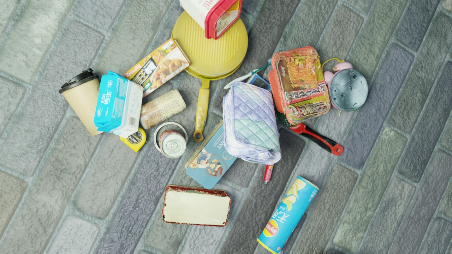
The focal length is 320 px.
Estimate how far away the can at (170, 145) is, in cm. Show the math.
Opposite edges: (172, 129), (172, 158)
True span parallel to the image plane ≈ 6.7 cm
Span in the image = 158 − 129 = 29 px
Depth = focal length × true span ÷ span in the image = 320 × 6.7 ÷ 29 = 73.9 cm
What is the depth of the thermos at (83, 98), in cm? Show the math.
Opposite edges: (65, 82), (102, 132)
True span parallel to the image plane ≈ 14.5 cm
Span in the image = √((102 − 65)² + (132 − 82)²) = 62 px
Depth = focal length × true span ÷ span in the image = 320 × 14.5 ÷ 62 = 74.8 cm
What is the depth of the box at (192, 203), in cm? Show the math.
Opposite edges: (162, 203), (229, 209)
True span parallel to the image plane ≈ 17.1 cm
Span in the image = √((229 − 162)² + (209 − 203)²) = 67 px
Depth = focal length × true span ÷ span in the image = 320 × 17.1 ÷ 67 = 81.7 cm
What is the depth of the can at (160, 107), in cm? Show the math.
Opposite edges: (140, 121), (183, 98)
True span parallel to the image plane ≈ 12.0 cm
Span in the image = √((183 − 140)² + (121 − 98)²) = 49 px
Depth = focal length × true span ÷ span in the image = 320 × 12.0 ÷ 49 = 78.4 cm
